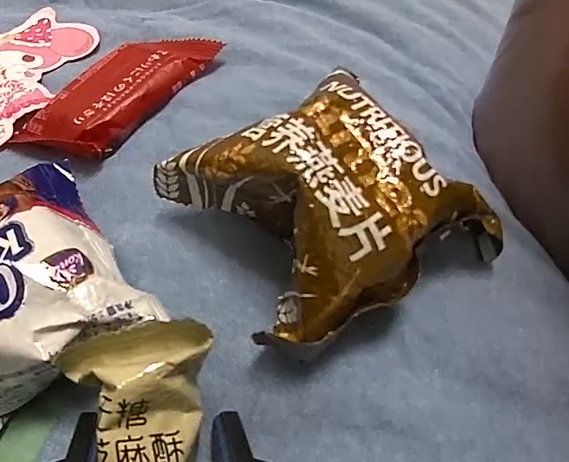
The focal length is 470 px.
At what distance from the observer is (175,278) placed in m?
0.134

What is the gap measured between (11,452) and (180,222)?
0.088 metres

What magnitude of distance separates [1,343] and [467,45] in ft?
0.810

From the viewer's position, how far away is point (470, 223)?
0.136 m

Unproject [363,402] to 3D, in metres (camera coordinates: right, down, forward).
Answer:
(0.022, 0.043, 0.116)

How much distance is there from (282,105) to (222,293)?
82mm

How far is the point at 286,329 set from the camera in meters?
0.120

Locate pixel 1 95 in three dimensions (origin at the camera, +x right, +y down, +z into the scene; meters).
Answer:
(-0.126, -0.069, 0.182)

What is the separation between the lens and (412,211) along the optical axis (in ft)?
0.382

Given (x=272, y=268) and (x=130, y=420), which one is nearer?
(x=130, y=420)

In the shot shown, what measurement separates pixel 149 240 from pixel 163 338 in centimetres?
4.6

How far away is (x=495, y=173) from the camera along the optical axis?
0.568 feet

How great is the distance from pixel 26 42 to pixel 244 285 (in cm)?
19.1

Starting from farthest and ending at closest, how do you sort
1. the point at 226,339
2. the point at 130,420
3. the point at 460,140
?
1. the point at 460,140
2. the point at 226,339
3. the point at 130,420

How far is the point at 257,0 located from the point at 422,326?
185 millimetres

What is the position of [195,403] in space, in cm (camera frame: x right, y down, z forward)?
(-2.0, 4.0, 10.3)

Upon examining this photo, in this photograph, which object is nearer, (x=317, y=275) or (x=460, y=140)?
(x=317, y=275)

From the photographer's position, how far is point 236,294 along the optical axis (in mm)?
132

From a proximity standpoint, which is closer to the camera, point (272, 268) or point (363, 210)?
point (363, 210)

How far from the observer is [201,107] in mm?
175

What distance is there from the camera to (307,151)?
0.374 ft

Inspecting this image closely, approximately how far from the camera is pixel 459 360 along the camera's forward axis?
124 mm

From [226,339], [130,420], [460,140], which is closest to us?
[130,420]
